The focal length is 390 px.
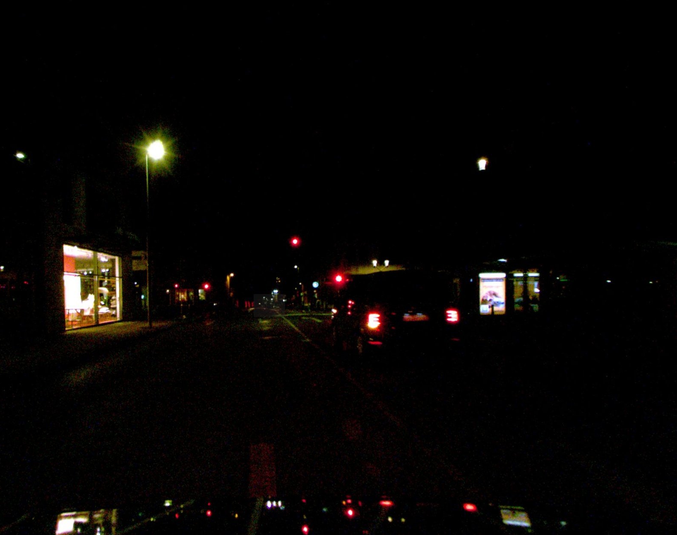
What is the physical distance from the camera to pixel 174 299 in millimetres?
49402

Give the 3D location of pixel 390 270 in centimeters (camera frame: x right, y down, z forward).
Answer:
(437, 42, 3984)

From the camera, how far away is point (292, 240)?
33967 millimetres

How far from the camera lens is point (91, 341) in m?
11.7

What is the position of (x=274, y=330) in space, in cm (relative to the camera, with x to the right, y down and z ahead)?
(-310, 287, 1732)

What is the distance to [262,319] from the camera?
24.8 metres

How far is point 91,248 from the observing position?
16.0 meters

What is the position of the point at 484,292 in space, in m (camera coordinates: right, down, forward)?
(6.21, 1.22, 19.39)

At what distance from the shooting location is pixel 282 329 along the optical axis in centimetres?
1781

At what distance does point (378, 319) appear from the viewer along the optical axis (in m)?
7.60

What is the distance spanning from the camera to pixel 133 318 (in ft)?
68.1

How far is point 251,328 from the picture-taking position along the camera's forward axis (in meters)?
18.2
